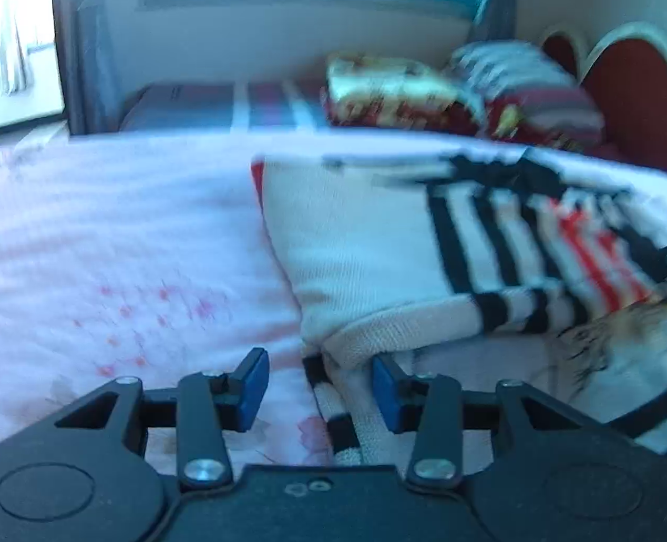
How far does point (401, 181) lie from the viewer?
315 millimetres

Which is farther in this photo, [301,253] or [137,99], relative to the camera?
[137,99]

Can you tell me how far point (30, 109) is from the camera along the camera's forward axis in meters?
2.258

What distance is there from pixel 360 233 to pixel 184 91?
1471mm

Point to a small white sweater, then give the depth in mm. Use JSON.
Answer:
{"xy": [358, 244], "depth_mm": 232}

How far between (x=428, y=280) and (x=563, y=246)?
0.414ft

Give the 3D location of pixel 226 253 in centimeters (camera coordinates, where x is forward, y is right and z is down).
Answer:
(22.4, -6.2, -1.0)

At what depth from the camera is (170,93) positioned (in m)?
1.348

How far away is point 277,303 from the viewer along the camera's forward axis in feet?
0.662

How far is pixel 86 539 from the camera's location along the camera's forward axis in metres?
0.039

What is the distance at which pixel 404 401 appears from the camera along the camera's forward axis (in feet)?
0.335

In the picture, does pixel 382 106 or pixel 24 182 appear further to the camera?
pixel 382 106

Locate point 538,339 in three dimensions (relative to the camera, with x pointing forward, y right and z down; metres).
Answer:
(0.199, 0.117, 0.039)

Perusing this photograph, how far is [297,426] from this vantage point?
0.501 feet

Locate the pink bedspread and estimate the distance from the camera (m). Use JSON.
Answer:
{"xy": [68, 249], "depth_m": 0.216}

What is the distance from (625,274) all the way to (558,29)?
193.4 centimetres

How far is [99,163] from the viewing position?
0.316 meters

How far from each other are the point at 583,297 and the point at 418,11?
1.759 m

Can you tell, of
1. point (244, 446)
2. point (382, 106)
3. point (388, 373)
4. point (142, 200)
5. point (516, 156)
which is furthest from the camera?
point (382, 106)
